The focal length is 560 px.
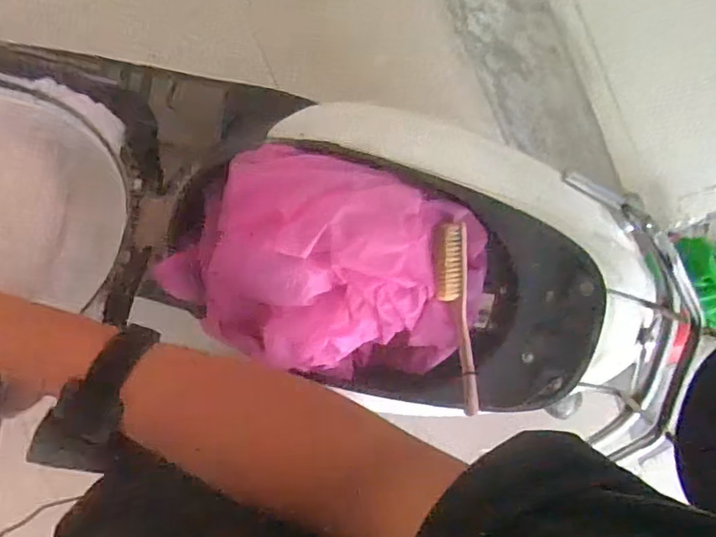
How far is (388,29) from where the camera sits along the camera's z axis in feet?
4.775

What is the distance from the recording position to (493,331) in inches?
27.65

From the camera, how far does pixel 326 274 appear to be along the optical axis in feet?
2.048

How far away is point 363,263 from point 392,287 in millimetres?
47

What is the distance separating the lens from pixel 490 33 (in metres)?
1.359

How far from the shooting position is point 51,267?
64.1 centimetres

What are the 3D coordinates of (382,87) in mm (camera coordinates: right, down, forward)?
(65, -484, 1497)

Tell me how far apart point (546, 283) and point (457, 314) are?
0.369 ft

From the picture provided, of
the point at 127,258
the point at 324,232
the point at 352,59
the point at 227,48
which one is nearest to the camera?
the point at 324,232

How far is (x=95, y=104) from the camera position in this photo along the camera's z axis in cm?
55.1

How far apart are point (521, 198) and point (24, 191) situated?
22.48 inches

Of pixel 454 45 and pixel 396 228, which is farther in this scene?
pixel 454 45

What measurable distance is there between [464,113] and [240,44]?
0.573 metres

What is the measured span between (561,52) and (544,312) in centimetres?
100.4

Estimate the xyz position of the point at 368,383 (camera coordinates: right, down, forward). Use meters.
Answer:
(0.017, 0.191, 0.925)

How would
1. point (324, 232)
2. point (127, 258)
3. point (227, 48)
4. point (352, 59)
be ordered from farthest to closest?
point (352, 59)
point (227, 48)
point (127, 258)
point (324, 232)

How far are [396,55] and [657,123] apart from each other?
2.423 ft

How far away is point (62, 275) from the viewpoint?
2.113 feet

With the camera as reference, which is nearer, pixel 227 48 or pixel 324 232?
pixel 324 232

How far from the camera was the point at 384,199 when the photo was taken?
24.84 inches

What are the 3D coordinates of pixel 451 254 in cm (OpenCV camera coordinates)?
(10.8, -1.6, 64.9)

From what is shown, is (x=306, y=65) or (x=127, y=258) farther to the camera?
(x=306, y=65)

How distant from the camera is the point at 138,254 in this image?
0.706m
